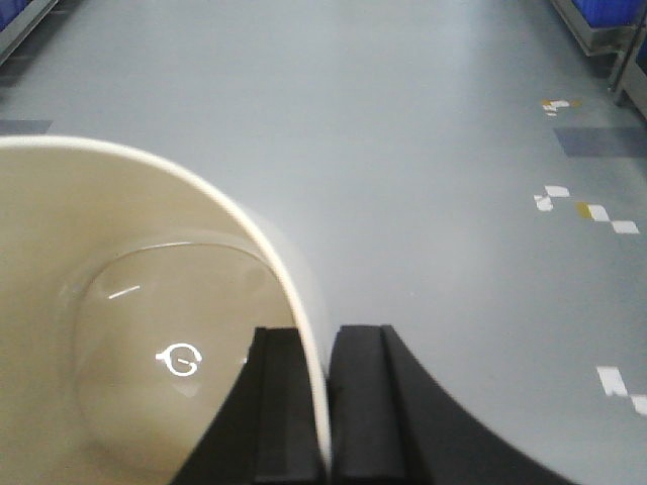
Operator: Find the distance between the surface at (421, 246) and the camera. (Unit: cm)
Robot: Approximately 144.5 centimetres.
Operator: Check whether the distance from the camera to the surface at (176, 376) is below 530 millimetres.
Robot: Yep.
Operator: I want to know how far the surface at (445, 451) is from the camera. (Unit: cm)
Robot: Approximately 7.7 centimetres.
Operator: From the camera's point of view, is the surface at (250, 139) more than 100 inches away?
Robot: Nope.
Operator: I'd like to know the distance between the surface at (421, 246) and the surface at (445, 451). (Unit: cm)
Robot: Approximately 139.4 centimetres.
